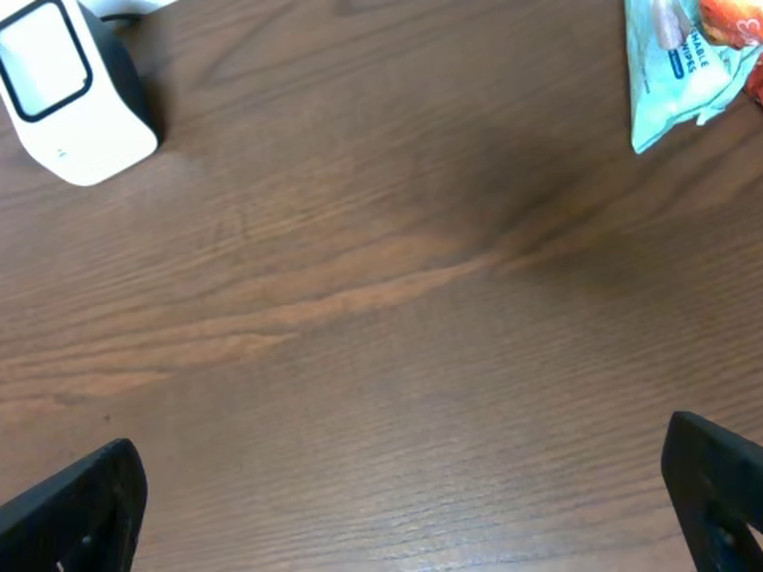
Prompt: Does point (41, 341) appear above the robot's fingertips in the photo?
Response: yes

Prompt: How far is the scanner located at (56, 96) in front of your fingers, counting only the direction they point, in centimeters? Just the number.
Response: 33

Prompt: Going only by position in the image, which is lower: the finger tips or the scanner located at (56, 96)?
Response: the finger tips

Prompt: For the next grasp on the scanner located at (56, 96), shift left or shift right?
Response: left

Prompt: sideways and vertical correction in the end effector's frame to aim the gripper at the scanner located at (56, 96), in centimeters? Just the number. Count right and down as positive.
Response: (-25, -4)

